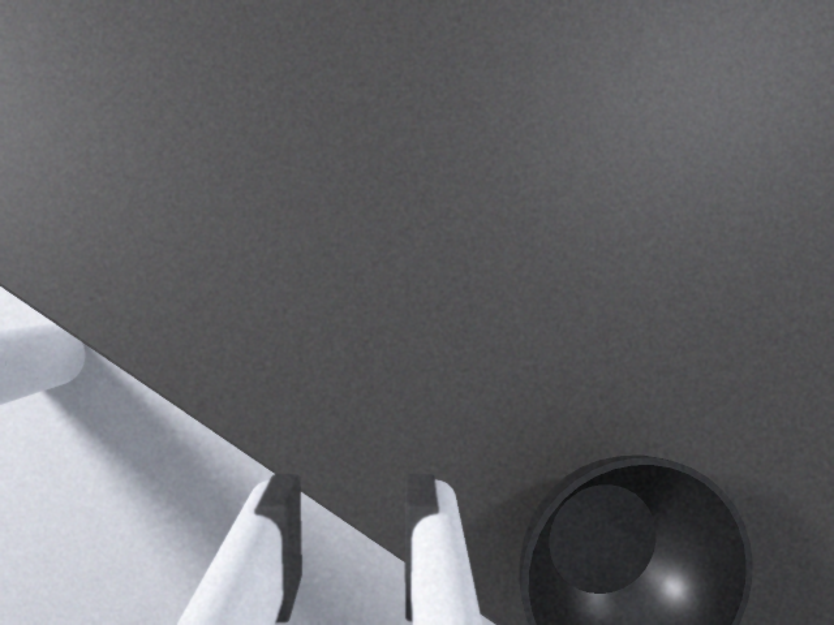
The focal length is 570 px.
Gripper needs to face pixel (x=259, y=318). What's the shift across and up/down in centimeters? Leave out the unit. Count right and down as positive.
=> -5.3, -2.6
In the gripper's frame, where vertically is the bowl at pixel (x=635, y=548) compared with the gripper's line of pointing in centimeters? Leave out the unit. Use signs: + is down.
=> 8.8
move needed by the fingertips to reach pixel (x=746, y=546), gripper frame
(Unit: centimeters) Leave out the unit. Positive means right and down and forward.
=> 15.8, 6.8, 10.1
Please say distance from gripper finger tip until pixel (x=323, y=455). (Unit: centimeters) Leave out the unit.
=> 13.8
